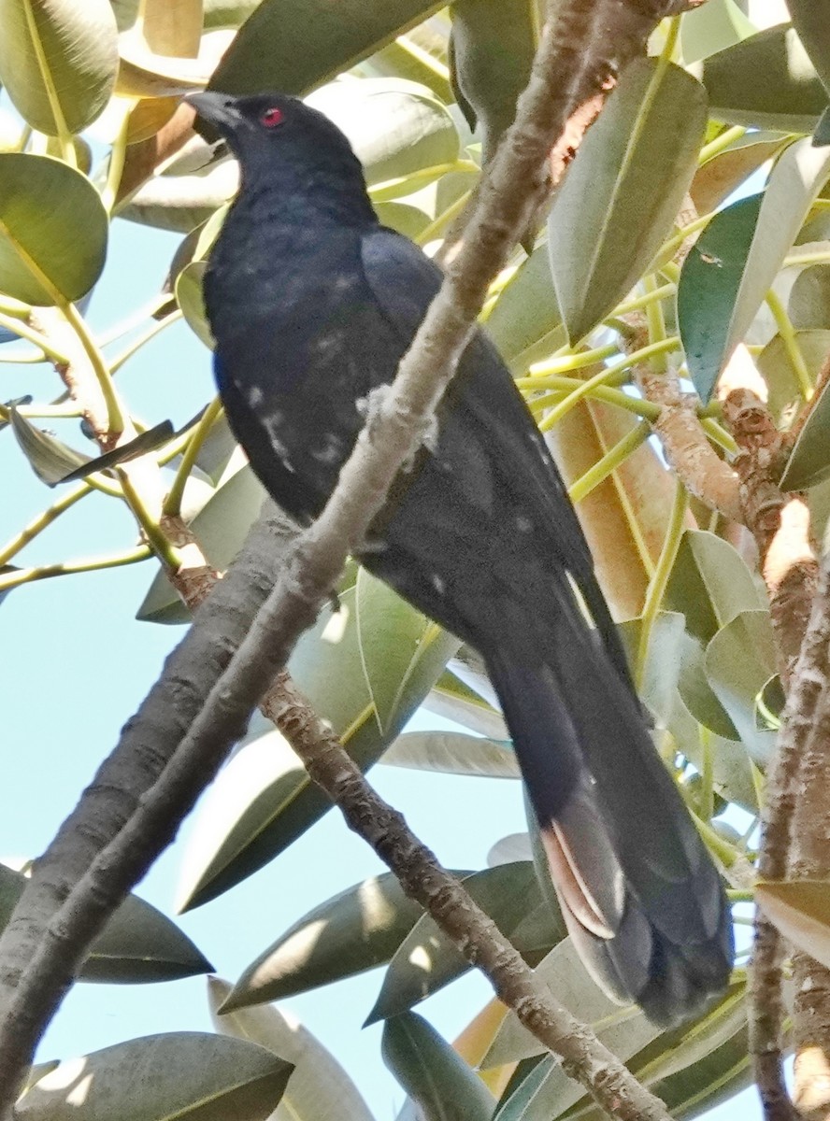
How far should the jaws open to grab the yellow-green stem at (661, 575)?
0.2 in
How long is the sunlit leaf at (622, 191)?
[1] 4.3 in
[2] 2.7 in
1
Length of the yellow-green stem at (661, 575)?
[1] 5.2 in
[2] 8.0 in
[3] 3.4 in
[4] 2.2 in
3
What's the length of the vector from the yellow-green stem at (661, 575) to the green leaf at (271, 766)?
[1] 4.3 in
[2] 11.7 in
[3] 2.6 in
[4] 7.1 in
4
